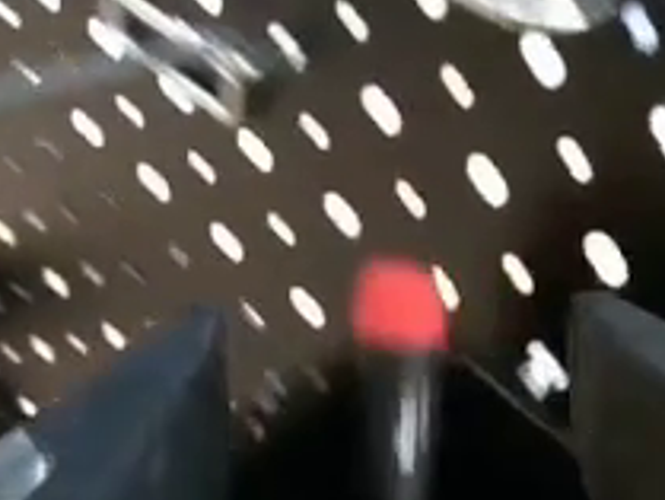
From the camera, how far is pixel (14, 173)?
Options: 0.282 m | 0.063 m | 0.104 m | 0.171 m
0.282 m
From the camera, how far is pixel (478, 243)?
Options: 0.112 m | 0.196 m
0.196 m
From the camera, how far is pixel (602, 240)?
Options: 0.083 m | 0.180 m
0.180 m
